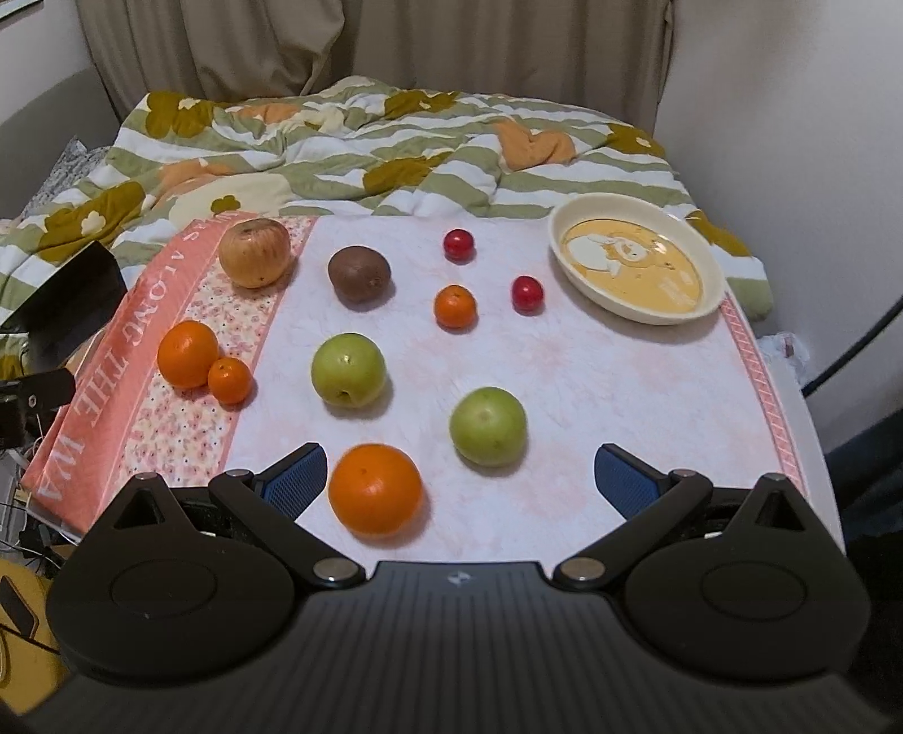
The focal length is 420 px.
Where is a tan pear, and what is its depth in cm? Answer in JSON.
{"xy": [254, 253], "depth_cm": 34.3}
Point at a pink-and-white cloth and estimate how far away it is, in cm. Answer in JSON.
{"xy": [592, 367], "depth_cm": 34.1}
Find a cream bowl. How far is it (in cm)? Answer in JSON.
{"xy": [638, 215], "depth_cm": 45.7}
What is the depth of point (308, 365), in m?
0.331
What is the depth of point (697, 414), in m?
0.313
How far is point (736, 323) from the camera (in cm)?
37.2
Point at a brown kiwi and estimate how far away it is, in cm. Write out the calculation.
Position in the image: (358, 274)
Endpoints: (349, 246), (373, 307)
Size in pixels = √((373 - 349)² + (307 - 246)²) = 66 px
True size ≈ 6.0 cm
Depth = focal length × true size / size in pixels = 420 × 6.0 / 66 = 38.2 cm
